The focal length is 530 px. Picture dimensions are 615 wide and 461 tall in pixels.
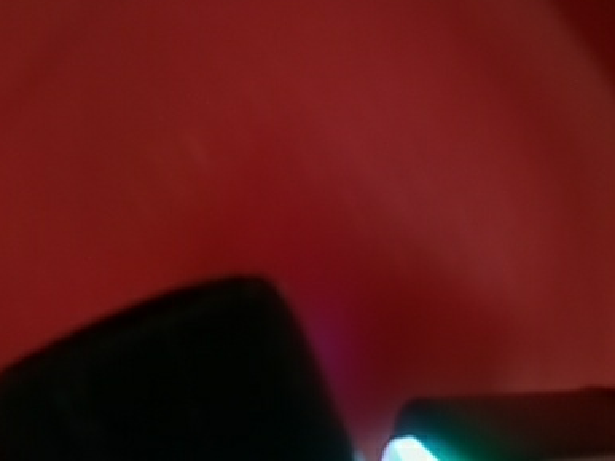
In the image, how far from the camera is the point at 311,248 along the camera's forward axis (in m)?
0.085

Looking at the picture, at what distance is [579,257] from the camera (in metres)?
0.088

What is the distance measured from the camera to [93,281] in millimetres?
83

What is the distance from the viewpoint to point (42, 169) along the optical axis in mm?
82

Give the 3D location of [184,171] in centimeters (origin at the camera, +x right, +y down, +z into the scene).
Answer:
(-1.9, -1.0, 8.4)

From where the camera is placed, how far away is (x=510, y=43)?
0.086 m

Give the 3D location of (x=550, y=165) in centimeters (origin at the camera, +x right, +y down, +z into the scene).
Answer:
(3.8, -1.0, 8.7)

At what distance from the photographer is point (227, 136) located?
0.084 meters

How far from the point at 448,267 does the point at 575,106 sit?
0.032 m

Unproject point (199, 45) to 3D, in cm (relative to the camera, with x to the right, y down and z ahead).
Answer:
(-1.7, -2.9, 8.3)

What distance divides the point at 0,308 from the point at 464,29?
0.087m

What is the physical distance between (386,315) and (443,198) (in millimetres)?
20

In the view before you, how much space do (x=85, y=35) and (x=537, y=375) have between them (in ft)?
0.301

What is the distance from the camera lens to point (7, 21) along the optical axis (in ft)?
0.266

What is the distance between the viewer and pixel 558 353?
8.8 centimetres

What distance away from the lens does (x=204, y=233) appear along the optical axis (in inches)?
3.30

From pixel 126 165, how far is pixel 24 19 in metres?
0.028

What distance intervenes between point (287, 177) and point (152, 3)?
34mm
